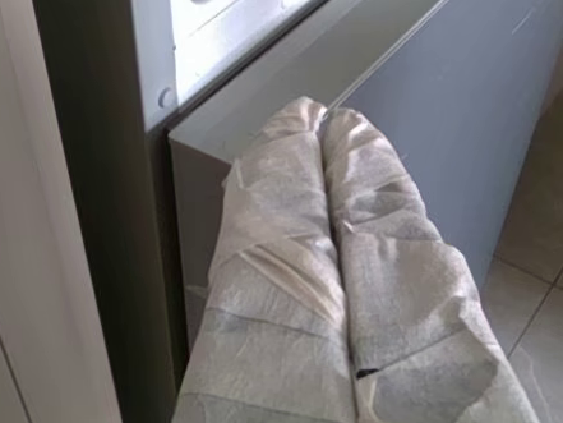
camera-to-spot at pixel (441, 160) distance ... 67.9 centimetres
camera-to-spot at pixel (446, 194) distance ... 74.9 centimetres
range to the spot at pixel (77, 327) ... 47.3 centimetres
distance from camera to the spot at pixel (86, 173) ... 43.2 centimetres
